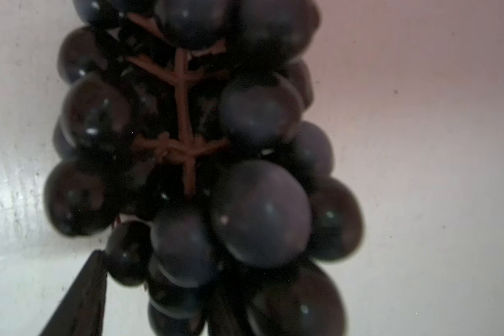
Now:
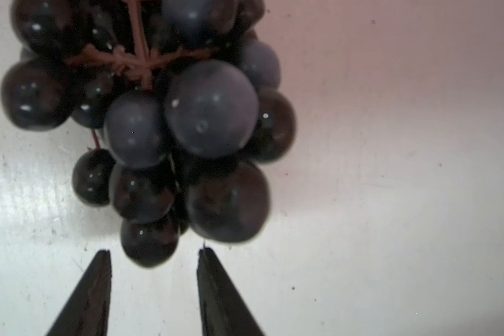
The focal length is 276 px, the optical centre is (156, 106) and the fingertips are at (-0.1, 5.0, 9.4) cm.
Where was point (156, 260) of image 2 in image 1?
out of view
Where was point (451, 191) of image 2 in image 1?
[452, 251]
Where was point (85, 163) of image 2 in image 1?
[118, 241]
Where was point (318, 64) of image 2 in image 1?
[340, 129]
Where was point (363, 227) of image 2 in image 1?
[367, 285]
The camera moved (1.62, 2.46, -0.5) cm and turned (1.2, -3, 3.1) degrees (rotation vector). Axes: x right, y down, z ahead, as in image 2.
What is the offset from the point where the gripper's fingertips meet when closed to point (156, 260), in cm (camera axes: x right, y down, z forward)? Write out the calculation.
In image 1: out of view, so can't triangulate
Depth by eye ≈ 8.3 cm
Right of the camera ≈ 0.0 cm
Down from the camera ≈ 4.3 cm
From the fingertips = (right, down, depth) - fingertips = (0.0, 4.3, 8.3) - (-0.1, 5.0, 9.4) = (0.1, -0.7, -1.1) cm
Between the fingers? maybe
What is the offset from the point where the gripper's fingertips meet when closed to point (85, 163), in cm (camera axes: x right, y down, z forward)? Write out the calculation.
In image 1: (118, 241)
Lens distortion: small
With the camera's turn undone = (118, 241) rotated by (-1.2, 3, -3.1) degrees = (140, 249)
Parallax in y = 249 - 163 = 86 px
Pixels from centre = 249 - 106 = 143 px
Depth = (focal length · move down - pixels from centre · move ahead) / parallax = (276 · 2.46 - 143 · (-0.5)) / 86 = (678.96 - (-71.5)) / 86 = 750.46 / 86 = 8.7 cm
Right of the camera = (x - centre x) · depth / focal length = (85 - 156) · 8.7 / 276 = -2.2 cm
Down from the camera = (y - centre y) · depth / focal length = (163 - 106) · 8.7 / 276 = 1.8 cm
From the fingertips = (right, down, depth) - fingertips = (-2.2, 1.8, 8.7) - (-0.1, 5.0, 9.4) = (-2.1, -3.2, -0.7) cm
Between the fingers? no
